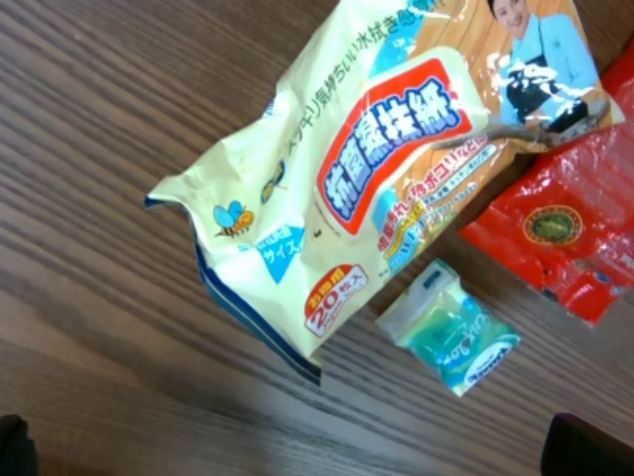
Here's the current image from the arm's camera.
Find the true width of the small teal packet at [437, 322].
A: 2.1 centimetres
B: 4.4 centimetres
B
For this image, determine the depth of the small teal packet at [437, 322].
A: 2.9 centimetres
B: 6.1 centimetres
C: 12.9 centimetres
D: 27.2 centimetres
D
